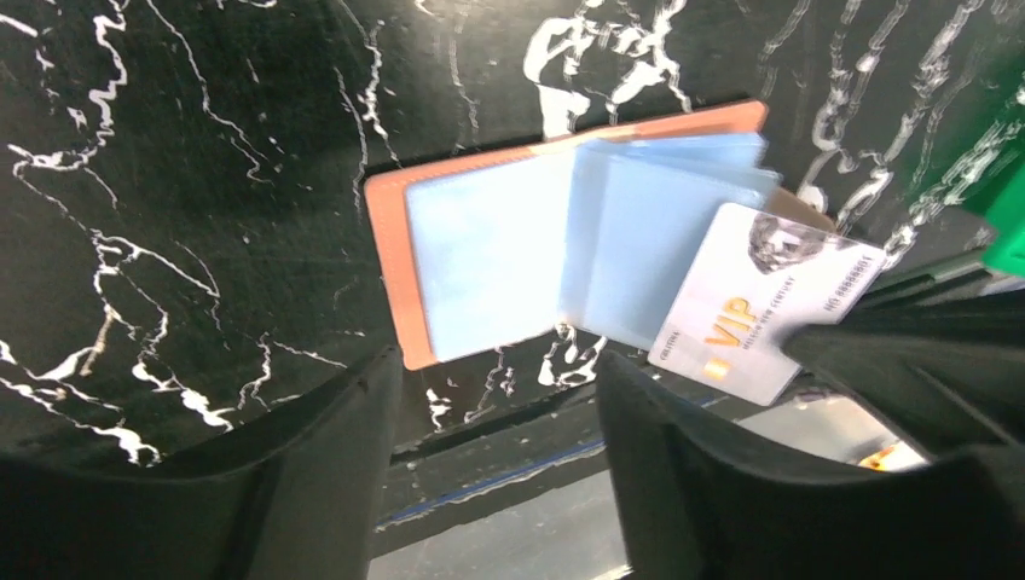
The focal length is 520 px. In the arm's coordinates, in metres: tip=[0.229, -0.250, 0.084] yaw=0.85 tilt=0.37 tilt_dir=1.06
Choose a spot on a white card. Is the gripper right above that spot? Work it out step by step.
White card: pixel (781, 274)
Where the gripper would land: (438, 233)
Offset right in the picture ≈ 0.106 m
Offset up in the picture ≈ -0.004 m
Picture right, in the arm's axes = (cos(yaw), sin(yaw)) = (cos(0.85), sin(0.85)) = (0.660, 0.751)
Picture up, in the arm's axes = (-sin(yaw), cos(yaw)) = (-0.751, 0.660)
Move = offset right · picture right + offset up · picture up = 0.106 · (0.660, 0.751) + (-0.004) · (-0.751, 0.660) = (0.073, 0.077) m
Target = tip + move = (0.229, -0.250) + (0.073, 0.077) = (0.302, -0.173) m
Distance to move = √(0.073² + 0.077²) = 0.106 m
Lined up (within 0.02 m)? 0.106 ≥ 0.02, so no
